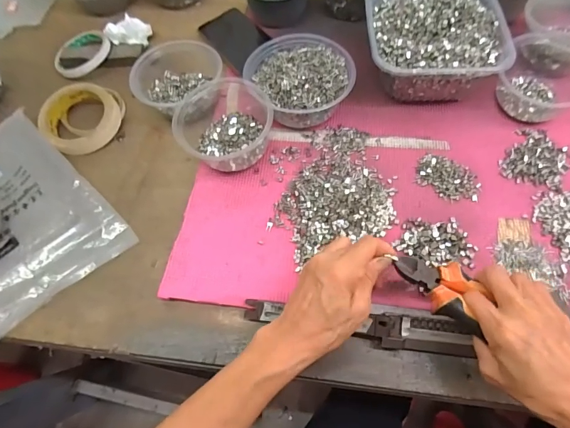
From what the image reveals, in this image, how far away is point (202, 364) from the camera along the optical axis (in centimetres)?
38.4

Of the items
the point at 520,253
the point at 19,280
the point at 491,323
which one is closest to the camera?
the point at 491,323

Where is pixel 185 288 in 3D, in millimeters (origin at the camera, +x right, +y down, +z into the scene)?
(-104, 79, 408)

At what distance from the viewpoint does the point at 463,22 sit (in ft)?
1.524

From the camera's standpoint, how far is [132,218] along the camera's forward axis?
0.470 metres

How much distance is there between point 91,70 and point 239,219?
13.36 inches

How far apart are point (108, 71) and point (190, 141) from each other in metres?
0.210

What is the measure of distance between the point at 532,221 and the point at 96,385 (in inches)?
37.22

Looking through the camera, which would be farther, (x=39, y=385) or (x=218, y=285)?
(x=39, y=385)

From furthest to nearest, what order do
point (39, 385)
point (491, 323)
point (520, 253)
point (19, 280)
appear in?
point (39, 385), point (19, 280), point (520, 253), point (491, 323)

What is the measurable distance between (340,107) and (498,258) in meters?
0.276

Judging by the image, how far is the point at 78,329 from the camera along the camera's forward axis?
0.409 m

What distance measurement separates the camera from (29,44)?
62.9 centimetres

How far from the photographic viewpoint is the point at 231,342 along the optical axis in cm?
39.0

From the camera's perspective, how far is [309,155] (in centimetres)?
47.4

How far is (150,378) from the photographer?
3.204 feet

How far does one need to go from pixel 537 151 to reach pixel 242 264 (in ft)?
1.258

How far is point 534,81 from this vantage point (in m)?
0.483

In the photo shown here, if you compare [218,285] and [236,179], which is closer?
[218,285]

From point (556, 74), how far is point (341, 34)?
31.2cm

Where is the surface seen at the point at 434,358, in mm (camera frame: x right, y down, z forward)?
(152, 147, 365)

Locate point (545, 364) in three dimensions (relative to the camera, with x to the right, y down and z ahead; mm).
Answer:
(196, 114, 263)
